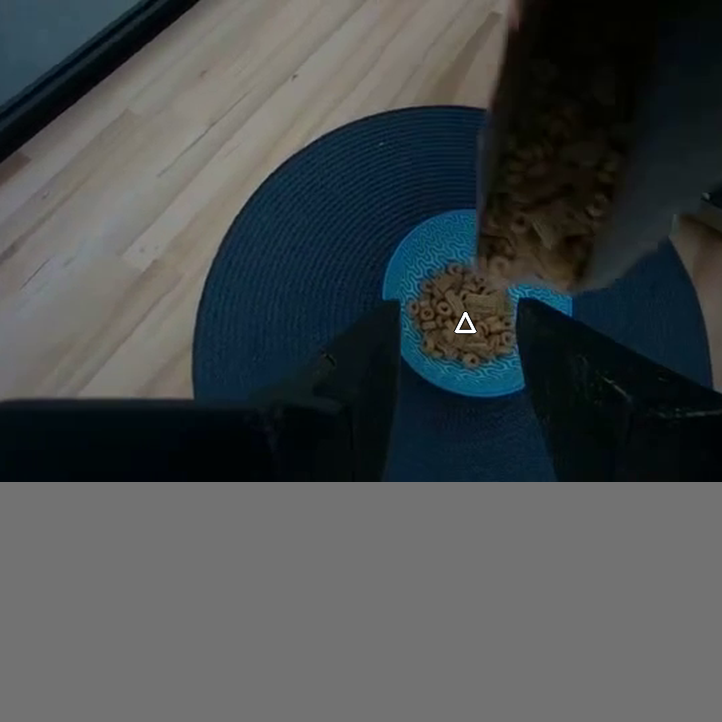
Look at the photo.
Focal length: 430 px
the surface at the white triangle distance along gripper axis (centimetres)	15
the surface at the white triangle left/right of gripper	right
